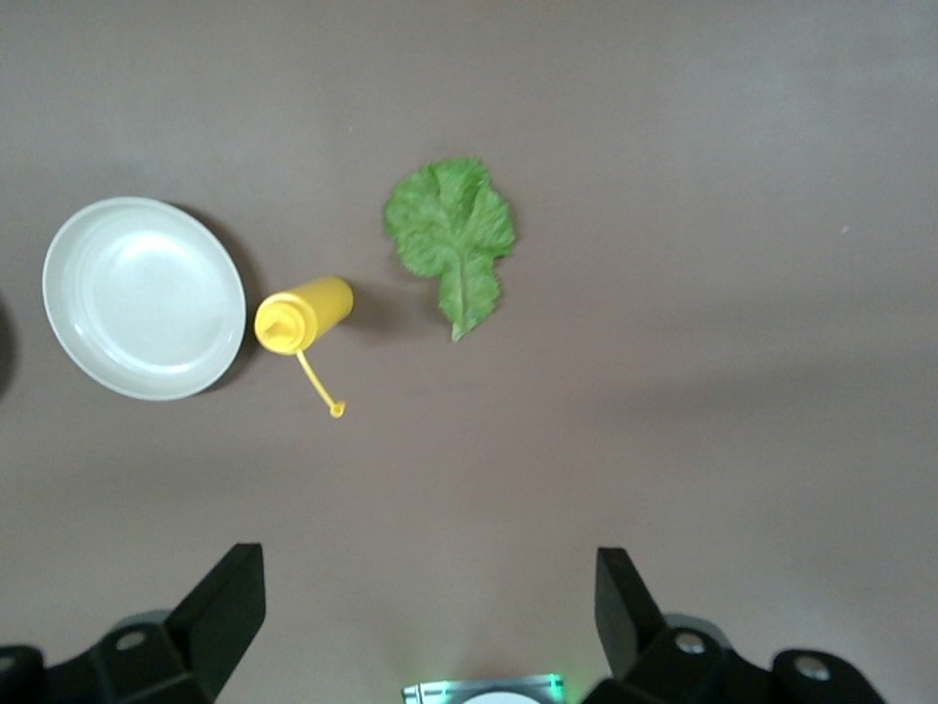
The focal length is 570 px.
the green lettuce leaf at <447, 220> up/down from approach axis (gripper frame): up 6 in
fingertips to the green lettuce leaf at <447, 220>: 17 in
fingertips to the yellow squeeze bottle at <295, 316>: 12 in
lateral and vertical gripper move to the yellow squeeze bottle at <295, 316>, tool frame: left 5 in, then up 2 in
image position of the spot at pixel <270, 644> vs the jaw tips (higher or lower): lower
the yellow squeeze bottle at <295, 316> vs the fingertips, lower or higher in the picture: higher
